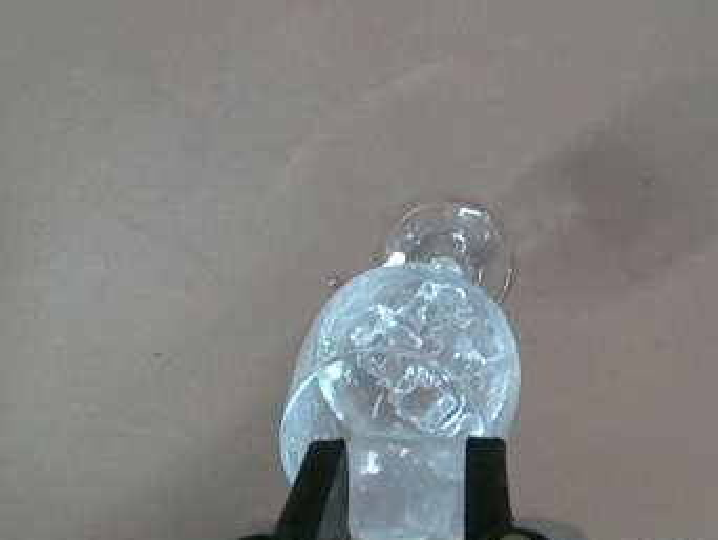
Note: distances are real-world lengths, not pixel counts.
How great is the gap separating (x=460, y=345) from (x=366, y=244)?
0.242m

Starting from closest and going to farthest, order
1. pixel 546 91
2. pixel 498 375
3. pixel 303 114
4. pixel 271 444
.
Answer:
1. pixel 498 375
2. pixel 546 91
3. pixel 303 114
4. pixel 271 444

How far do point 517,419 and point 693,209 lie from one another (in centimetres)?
14.6

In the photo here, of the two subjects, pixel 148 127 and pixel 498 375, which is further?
pixel 148 127

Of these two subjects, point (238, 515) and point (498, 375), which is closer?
point (498, 375)

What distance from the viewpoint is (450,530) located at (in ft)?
0.546

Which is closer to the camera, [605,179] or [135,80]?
[605,179]

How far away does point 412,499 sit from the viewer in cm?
16.8

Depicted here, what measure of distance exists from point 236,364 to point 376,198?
0.124 m

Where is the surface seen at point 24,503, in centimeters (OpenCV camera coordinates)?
(-19.4, 13.5, 51.7)

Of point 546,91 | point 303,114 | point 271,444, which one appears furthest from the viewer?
point 271,444

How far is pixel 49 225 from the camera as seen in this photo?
1.517 ft

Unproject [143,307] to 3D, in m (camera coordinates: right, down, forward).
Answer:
(-0.116, 0.019, 0.466)

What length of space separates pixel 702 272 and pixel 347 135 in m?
0.194

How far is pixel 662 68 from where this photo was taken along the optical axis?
1.230ft

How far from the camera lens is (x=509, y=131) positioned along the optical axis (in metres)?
0.399

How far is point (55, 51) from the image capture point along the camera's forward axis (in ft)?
1.422

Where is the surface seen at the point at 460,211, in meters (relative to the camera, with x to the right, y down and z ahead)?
(0.053, -0.030, 0.414)

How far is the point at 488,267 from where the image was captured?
0.418m

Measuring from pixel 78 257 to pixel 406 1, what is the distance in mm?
226

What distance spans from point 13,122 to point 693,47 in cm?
35.4

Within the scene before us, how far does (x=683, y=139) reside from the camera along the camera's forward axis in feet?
1.255

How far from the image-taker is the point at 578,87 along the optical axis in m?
0.386
